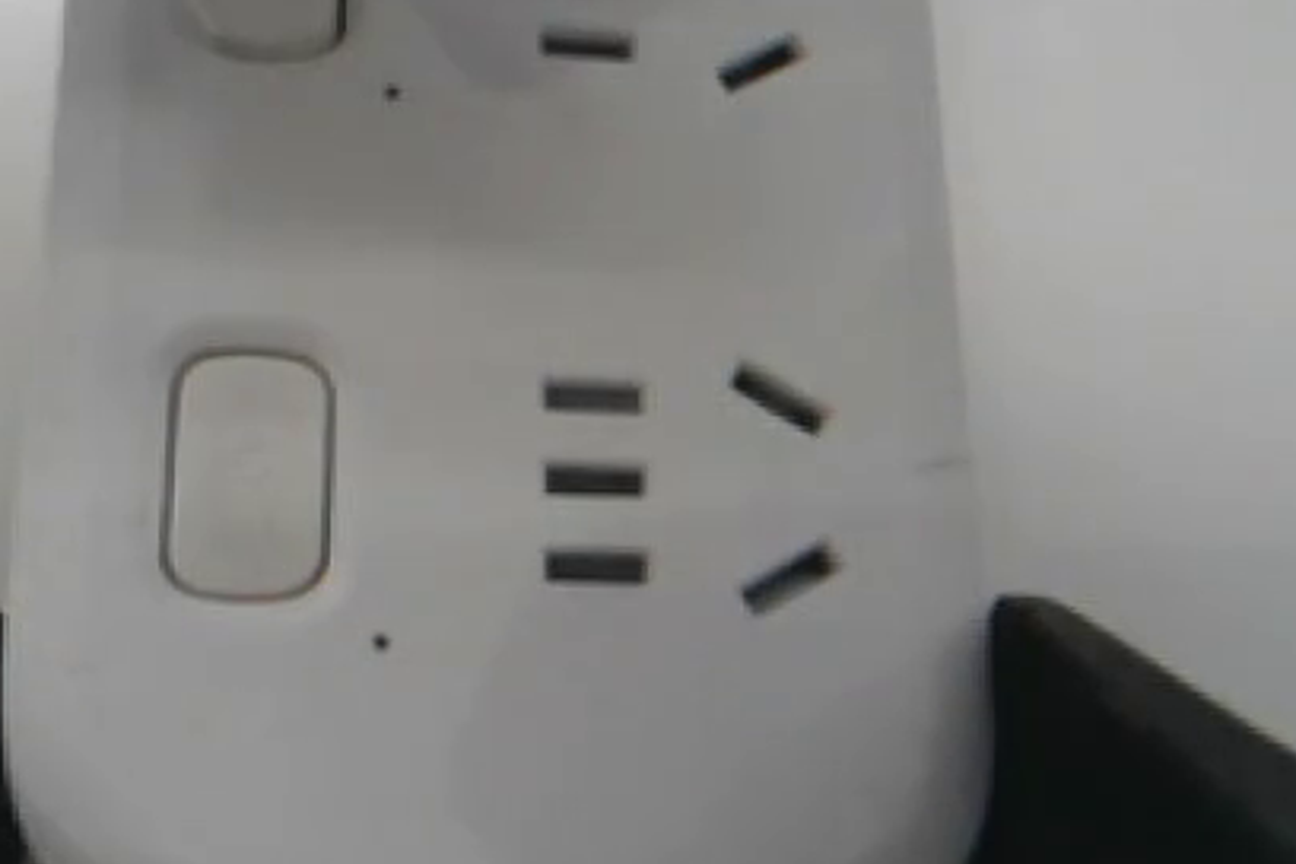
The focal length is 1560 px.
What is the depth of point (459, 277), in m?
0.114
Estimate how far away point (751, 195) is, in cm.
11.9
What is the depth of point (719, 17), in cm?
12.4
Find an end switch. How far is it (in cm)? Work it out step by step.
Location: (249, 474)
Edges: (241, 602), (257, 351)
Size in the image = sqrt((257 - 241)^2 + (602 - 351)^2) = 252 px
True size: about 1.7 cm
Depth = focal length * true size / size in the image = 1560 * 1.7 / 252 = 10.5 cm
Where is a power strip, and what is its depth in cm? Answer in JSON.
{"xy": [487, 729], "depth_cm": 10.5}
